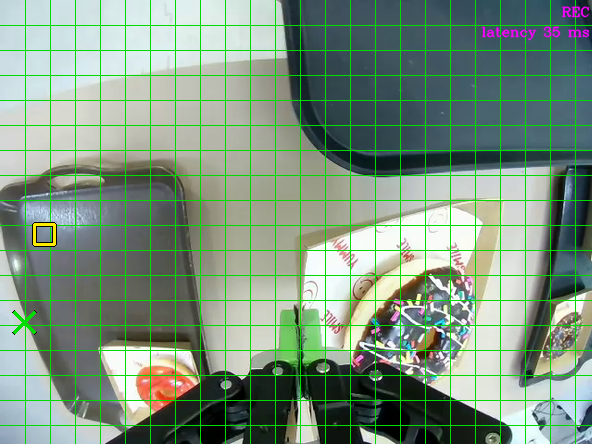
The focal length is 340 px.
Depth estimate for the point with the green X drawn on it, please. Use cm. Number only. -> 38.9
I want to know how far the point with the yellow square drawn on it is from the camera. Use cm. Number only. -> 35.5
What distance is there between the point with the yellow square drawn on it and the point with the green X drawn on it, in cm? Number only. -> 17.6
